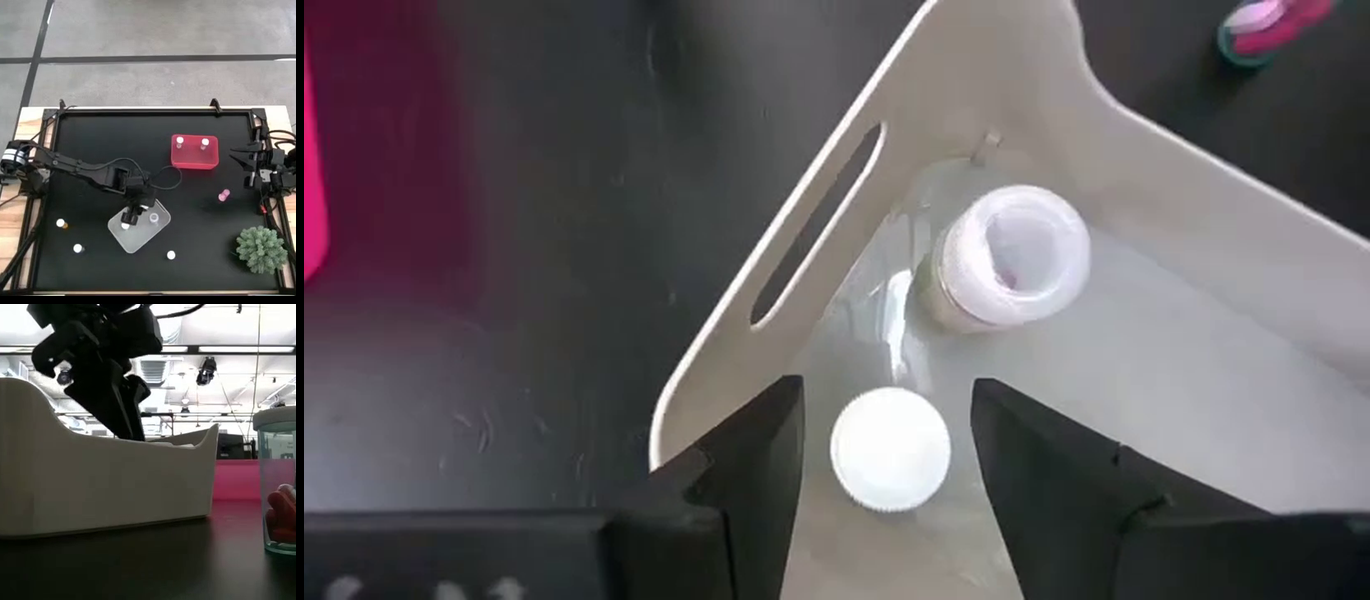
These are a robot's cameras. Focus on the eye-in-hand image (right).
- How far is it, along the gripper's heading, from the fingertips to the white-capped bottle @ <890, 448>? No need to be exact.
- 6 mm
